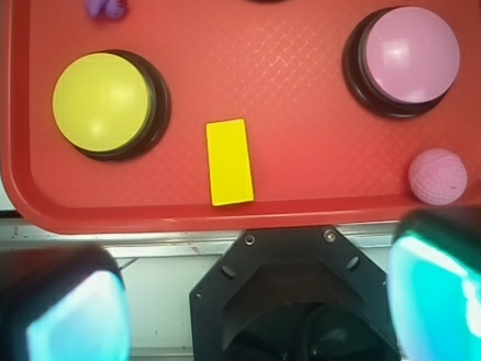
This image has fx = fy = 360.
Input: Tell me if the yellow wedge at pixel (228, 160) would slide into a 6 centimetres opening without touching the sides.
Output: yes
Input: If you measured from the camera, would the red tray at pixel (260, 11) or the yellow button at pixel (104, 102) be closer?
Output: Pretty sure it's the yellow button.
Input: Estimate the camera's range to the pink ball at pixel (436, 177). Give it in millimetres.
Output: Approximately 248 millimetres.
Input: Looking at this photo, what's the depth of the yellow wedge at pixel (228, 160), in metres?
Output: Roughly 0.262 metres.
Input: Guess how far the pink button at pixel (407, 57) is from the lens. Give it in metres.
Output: Roughly 0.249 metres.
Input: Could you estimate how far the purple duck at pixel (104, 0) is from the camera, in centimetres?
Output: Around 25.9 centimetres.
